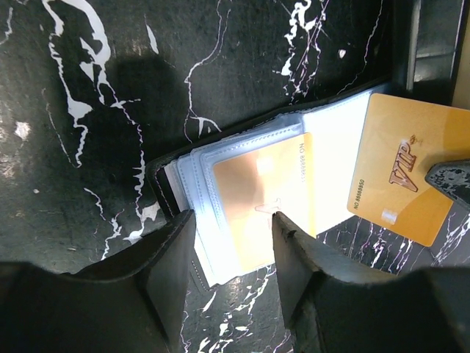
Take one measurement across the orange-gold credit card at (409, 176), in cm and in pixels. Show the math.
Actual size: about 7.8 cm
Endpoints: (397, 233), (425, 102)
Apparent size = sqrt((425 - 397)^2 + (233 - 102)^2) = 134 px
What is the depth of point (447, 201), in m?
0.148
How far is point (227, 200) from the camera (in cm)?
15.0
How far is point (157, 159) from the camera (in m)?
0.135
